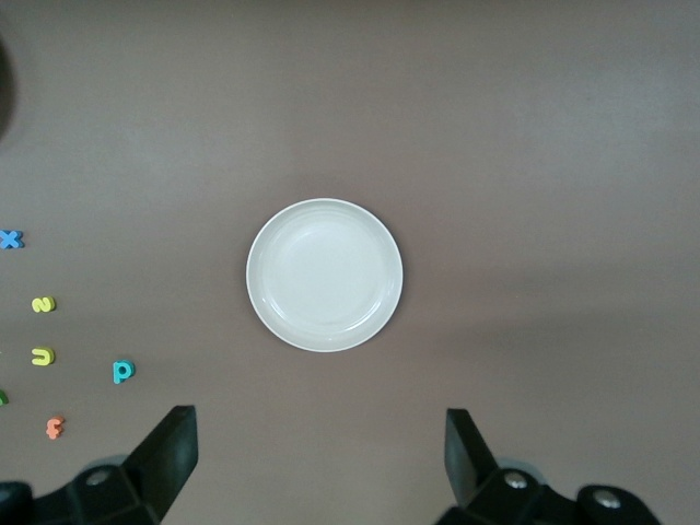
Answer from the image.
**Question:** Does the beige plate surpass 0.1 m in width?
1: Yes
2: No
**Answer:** 1

